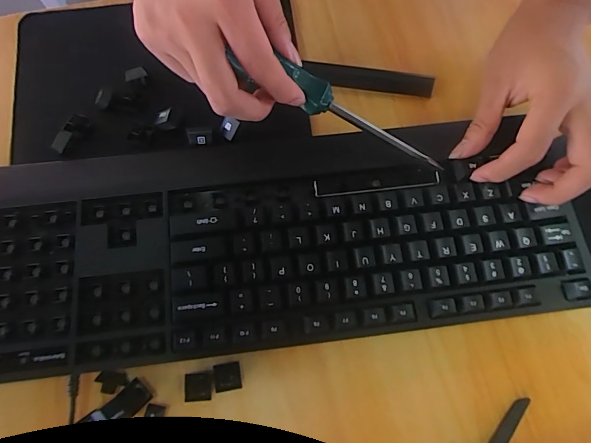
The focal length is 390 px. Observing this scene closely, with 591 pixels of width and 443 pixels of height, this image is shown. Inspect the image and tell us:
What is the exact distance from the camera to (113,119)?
1.022ft

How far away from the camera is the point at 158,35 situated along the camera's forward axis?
0.223m

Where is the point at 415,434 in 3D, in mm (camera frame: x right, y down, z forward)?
(80, 142, 256)

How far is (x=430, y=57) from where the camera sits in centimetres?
34.1

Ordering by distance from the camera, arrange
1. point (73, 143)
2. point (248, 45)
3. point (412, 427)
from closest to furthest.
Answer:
point (248, 45)
point (412, 427)
point (73, 143)

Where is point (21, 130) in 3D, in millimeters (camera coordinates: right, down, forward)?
(-226, -75, 321)

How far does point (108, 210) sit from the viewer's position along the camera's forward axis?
28.3cm

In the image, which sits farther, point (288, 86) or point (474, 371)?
point (474, 371)

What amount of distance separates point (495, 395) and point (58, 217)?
13.13 inches

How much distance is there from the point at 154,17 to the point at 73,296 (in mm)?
187

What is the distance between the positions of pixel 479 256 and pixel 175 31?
0.237 m

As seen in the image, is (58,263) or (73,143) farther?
(73,143)

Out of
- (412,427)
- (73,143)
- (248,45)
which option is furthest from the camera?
(73,143)

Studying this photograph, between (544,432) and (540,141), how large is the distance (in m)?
0.193

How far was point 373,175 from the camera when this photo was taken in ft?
0.964

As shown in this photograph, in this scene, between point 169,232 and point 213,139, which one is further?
point 213,139

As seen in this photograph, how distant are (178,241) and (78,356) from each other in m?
0.096

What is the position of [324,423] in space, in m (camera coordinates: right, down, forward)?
(0.019, 0.136, 0.259)

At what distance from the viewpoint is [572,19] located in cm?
25.7

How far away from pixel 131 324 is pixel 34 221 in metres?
0.105

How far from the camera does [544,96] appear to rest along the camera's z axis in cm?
23.9

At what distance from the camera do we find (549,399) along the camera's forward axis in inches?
10.39

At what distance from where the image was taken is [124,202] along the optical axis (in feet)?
0.939
